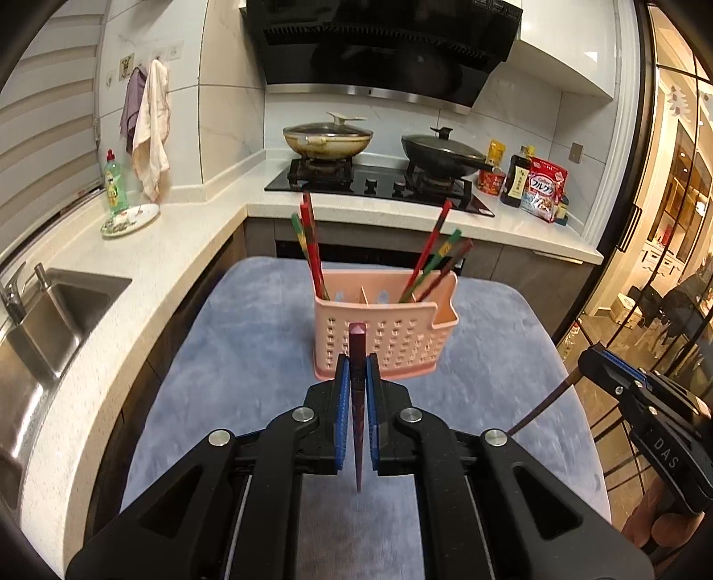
[request] How much farther from the camera is the point at (x=420, y=187) than the point at (x=366, y=198)?
[A] 0.202 m
[B] 0.129 m
[reply] B
[request] How much larger is the depth of the point at (x=370, y=517) than that of the point at (x=233, y=441)?
[A] 0.075 m
[B] 0.162 m
[reply] B
[request] The point at (x=233, y=441) from the point at (x=370, y=517), distance?
[A] 0.269 m
[B] 0.577 m
[C] 0.125 m
[D] 1.238 m
[reply] A
[request] Guess how far the point at (x=434, y=187) is from the lens.
[A] 0.938 m
[B] 0.526 m
[C] 1.672 m
[reply] A
